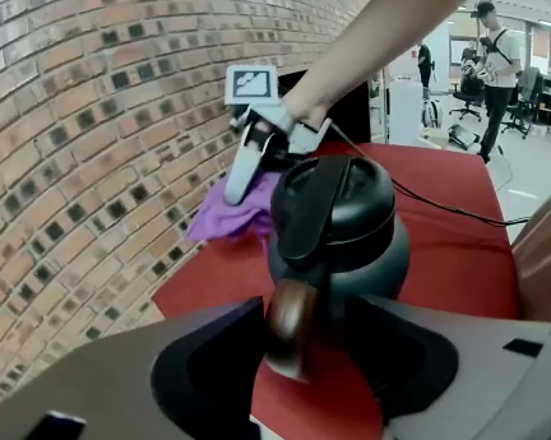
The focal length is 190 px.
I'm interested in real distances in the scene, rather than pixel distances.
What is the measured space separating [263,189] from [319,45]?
1279 millimetres

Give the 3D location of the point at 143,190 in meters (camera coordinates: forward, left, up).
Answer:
(0.516, 0.390, 0.077)

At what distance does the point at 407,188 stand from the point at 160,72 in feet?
2.491

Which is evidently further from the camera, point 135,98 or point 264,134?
point 135,98

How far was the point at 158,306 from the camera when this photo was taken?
1.171 feet

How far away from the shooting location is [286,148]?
0.852 feet

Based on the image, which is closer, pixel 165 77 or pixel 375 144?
pixel 165 77

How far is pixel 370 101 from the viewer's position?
0.594 meters

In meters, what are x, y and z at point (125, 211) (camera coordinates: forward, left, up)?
(0.492, 0.431, 0.015)

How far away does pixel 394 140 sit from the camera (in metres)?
1.490

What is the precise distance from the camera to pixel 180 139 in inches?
21.80

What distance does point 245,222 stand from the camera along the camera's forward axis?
0.243m

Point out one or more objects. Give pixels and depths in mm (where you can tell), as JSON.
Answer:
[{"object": "kettle", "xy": [341, 228]}, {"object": "cloth", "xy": [235, 216], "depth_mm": 243}, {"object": "black cord", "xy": [450, 209]}]

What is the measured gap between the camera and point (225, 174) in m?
0.721

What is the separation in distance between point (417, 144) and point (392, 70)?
0.713m

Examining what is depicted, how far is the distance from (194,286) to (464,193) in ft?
2.113

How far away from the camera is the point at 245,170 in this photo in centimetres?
23.0

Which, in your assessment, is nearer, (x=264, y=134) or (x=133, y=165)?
(x=264, y=134)
